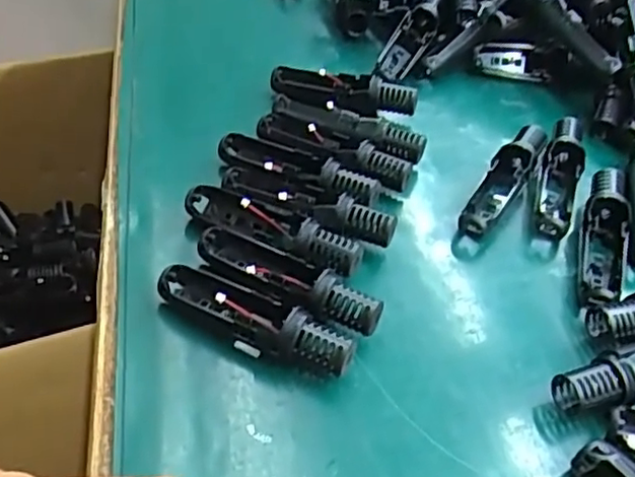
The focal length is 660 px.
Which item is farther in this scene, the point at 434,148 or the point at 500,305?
the point at 434,148

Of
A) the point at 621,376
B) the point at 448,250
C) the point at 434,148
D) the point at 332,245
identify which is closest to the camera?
the point at 621,376

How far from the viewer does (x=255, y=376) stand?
0.383 metres

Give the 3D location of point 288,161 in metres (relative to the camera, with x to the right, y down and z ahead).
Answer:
(-0.021, -0.056, 0.480)

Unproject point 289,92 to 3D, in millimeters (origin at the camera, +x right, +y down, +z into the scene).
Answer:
(-23, -119, 537)

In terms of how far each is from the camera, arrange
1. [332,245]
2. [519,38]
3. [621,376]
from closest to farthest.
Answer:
[621,376] → [332,245] → [519,38]

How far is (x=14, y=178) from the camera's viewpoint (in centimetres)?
87.2

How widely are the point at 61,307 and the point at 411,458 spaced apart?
21.03 inches

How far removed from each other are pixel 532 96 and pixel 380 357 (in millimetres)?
345

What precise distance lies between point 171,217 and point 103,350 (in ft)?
0.357

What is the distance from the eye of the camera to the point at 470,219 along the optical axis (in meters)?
0.456

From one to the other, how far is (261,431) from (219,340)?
6.4cm

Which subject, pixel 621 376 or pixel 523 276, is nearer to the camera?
pixel 621 376

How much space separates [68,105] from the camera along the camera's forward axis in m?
0.813

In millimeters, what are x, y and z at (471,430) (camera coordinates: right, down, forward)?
(84, 105, 360)

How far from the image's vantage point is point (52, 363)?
1.844 ft

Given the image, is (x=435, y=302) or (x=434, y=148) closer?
(x=435, y=302)

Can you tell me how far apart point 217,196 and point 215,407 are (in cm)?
15.2

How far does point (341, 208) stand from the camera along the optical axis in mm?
436

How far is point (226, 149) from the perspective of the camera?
489mm

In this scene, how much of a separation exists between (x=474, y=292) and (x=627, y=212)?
127 mm

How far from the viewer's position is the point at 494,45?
0.606 m

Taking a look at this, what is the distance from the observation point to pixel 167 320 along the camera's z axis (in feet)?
1.313
